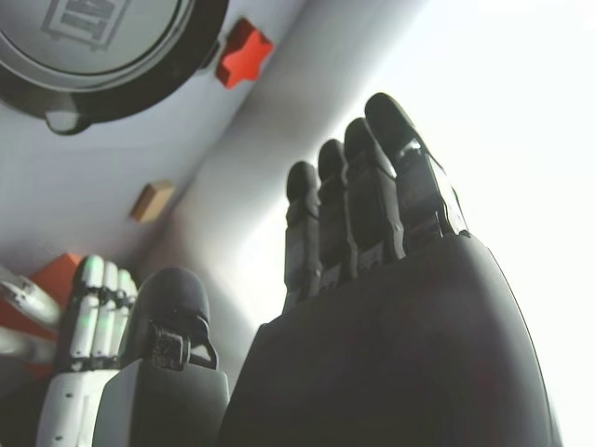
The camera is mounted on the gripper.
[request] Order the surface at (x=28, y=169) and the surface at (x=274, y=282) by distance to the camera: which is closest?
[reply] The surface at (x=28, y=169)
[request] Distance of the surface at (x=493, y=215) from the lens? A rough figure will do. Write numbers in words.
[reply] Thirty-seven centimetres
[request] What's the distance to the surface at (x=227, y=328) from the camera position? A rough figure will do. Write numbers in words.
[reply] Fifty-three centimetres
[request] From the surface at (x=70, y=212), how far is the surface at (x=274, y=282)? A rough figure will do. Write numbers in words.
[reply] Twenty-seven centimetres
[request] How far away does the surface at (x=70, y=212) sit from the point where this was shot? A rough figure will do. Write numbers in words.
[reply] Thirty centimetres
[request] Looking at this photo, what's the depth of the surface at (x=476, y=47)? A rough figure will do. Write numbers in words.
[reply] Thirty-one centimetres
